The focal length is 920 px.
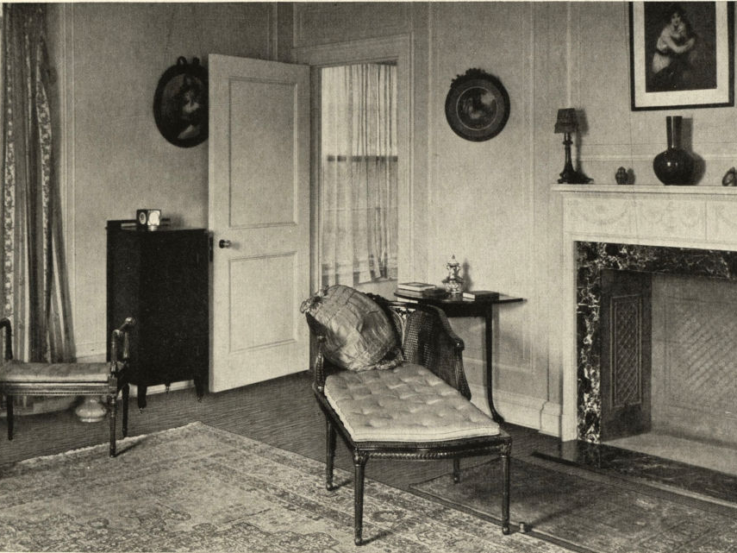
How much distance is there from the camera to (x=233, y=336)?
6407mm

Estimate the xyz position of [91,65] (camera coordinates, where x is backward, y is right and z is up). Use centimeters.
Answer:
(-583, -175, 133)

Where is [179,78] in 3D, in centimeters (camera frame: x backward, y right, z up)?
(-627, -129, 135)

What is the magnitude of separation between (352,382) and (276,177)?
2735mm

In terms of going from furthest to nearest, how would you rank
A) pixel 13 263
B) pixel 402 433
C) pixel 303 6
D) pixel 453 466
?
pixel 303 6 > pixel 13 263 > pixel 453 466 > pixel 402 433

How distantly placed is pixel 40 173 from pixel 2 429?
5.05ft

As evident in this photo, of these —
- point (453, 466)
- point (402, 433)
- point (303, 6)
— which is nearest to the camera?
point (402, 433)

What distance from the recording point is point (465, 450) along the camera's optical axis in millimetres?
3641

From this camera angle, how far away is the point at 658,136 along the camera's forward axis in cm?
471

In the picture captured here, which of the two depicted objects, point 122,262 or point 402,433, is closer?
point 402,433

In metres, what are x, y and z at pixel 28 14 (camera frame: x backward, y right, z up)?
(-5.47, -2.02, 1.56)

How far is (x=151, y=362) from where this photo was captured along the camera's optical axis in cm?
586

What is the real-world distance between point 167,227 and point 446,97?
6.76ft

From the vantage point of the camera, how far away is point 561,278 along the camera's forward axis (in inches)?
205

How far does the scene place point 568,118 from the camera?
495 cm

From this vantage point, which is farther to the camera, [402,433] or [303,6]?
[303,6]

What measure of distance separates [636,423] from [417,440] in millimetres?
2089

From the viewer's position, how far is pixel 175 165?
6.33 meters

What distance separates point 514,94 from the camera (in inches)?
212

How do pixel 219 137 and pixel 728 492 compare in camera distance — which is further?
pixel 219 137

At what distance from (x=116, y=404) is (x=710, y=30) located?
139 inches

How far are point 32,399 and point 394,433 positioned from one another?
295 cm

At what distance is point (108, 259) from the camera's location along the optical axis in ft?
19.4
